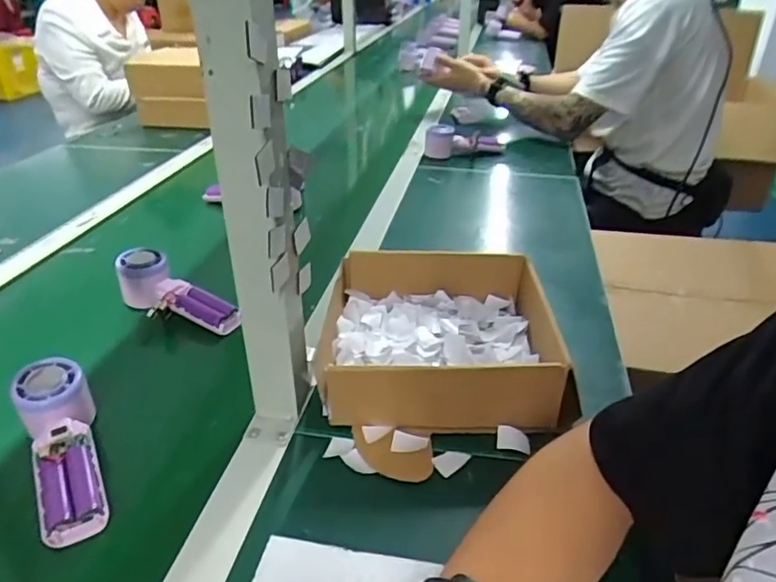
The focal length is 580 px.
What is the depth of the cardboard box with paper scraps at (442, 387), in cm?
57.6
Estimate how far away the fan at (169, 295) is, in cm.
66.7
